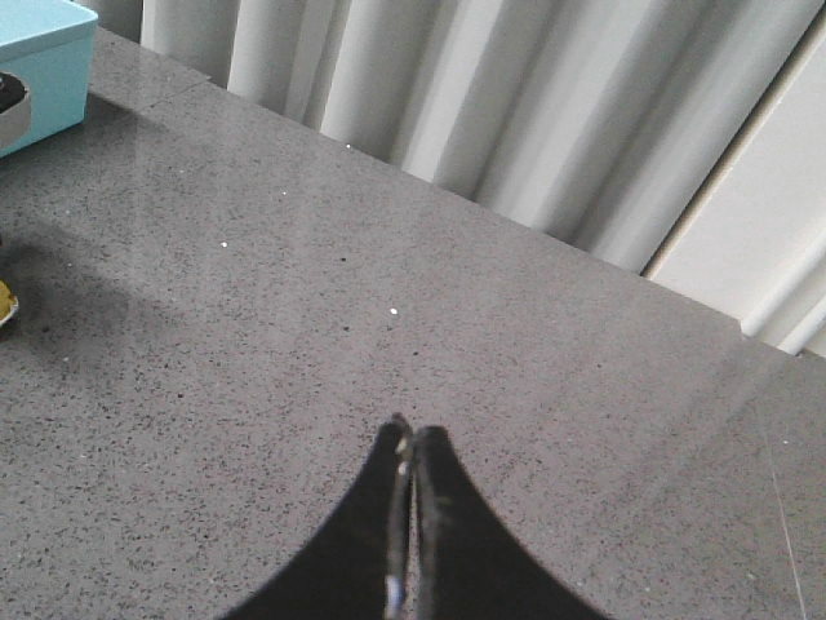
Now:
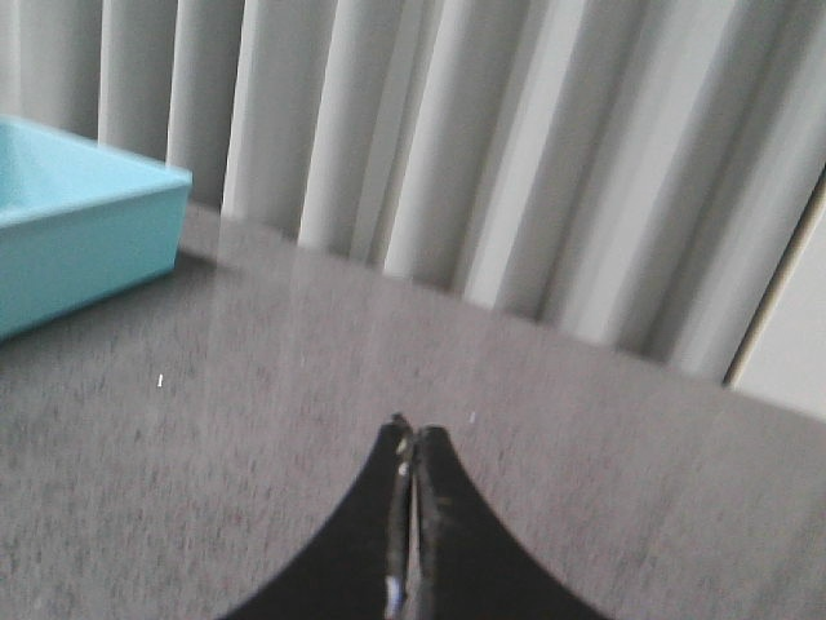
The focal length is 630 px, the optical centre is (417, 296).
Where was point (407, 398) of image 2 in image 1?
[331, 290]
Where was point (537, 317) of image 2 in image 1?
[475, 192]
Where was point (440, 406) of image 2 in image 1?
[363, 296]
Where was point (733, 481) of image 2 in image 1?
[629, 377]
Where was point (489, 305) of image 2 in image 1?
[428, 178]
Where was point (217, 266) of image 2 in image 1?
[134, 118]
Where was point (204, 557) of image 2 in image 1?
[114, 461]
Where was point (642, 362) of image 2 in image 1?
[570, 248]
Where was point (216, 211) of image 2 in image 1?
[134, 45]
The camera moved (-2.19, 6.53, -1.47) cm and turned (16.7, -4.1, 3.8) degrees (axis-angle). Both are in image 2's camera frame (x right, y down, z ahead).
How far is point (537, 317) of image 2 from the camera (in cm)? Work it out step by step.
Same point in image 1: (475, 192)
Lens distortion: small
With the camera's turn undone = (475, 192) rotated by (-16.7, 4.1, -3.8) degrees = (520, 372)
Disparity in y = 372 - 317 = 55 px
Pixels from centre = 372 - 296 = 76 px
Depth = (focal length · move down - pixels from centre · move ahead) / disparity = (630 · 6.53 - 76 · (-1.47)) / 55 = (4113.9 - (-111.72)) / 55 = 4225.62 / 55 = 76.8 cm
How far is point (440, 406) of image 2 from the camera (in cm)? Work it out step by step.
Same point in image 1: (363, 296)
Lens distortion: small
With the camera's turn undone = (363, 296) rotated by (-16.7, 4.1, -3.8) degrees = (414, 487)
Disparity in y = 487 - 406 = 81 px
Pixels from centre = 487 - 296 = 191 px
Depth = (focal length · move down - pixels from centre · move ahead) / disparity = (630 · 6.53 - 191 · (-1.47)) / 81 = (4113.9 - (-280.77)) / 81 = 4394.67 / 81 = 54.3 cm
